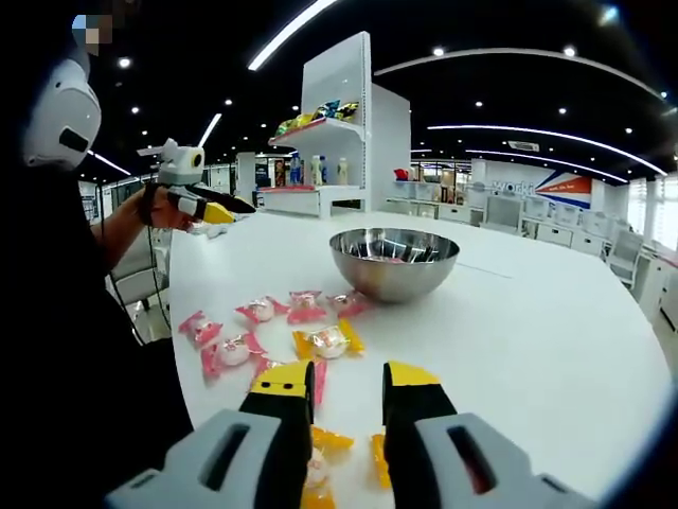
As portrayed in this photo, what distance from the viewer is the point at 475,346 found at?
0.733 feet

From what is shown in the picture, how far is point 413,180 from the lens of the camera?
2713 mm

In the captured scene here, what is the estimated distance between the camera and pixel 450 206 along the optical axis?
229.3cm

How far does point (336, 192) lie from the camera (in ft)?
3.797

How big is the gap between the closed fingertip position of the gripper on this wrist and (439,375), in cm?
12.0

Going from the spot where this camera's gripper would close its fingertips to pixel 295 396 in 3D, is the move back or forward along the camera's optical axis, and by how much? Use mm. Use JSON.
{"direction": "back", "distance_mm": 59}

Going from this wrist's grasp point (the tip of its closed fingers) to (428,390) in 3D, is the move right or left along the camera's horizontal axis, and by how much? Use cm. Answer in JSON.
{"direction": "right", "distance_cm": 2.1}

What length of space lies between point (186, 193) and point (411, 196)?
280.0 cm

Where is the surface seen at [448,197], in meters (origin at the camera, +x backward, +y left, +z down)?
(-2.432, -1.195, -0.691)

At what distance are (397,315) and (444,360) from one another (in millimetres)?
103

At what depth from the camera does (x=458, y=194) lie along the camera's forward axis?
2382 millimetres

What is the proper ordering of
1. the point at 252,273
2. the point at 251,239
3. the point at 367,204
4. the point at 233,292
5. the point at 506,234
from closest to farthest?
the point at 233,292
the point at 252,273
the point at 251,239
the point at 506,234
the point at 367,204

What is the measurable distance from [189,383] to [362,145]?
1.349 metres

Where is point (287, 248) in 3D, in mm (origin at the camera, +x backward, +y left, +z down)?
(-622, 174, -20)

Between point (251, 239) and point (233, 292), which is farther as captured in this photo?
point (251, 239)

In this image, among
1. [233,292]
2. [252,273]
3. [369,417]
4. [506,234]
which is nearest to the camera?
[369,417]

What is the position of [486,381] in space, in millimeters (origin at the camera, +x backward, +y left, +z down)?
(-169, -140, 127)

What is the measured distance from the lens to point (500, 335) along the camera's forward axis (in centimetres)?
23.4

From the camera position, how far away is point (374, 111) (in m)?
2.696

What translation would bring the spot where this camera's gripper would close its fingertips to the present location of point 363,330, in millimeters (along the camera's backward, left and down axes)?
(-144, -8, 39)

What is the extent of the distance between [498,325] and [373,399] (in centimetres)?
21.2

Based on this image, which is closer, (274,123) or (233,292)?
(233,292)

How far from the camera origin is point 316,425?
0.141 metres

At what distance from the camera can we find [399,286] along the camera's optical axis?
0.885 ft

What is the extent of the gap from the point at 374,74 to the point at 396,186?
1854 millimetres

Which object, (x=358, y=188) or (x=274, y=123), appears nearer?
(x=358, y=188)

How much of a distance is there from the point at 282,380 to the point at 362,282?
0.708ft
